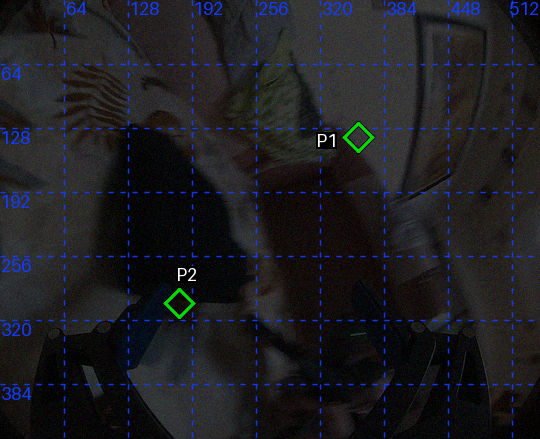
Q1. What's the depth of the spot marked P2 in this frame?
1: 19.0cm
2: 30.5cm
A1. 1

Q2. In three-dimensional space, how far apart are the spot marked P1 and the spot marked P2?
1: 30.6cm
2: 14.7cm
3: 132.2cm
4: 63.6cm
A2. 3

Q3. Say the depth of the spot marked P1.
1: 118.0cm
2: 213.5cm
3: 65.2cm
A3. 1

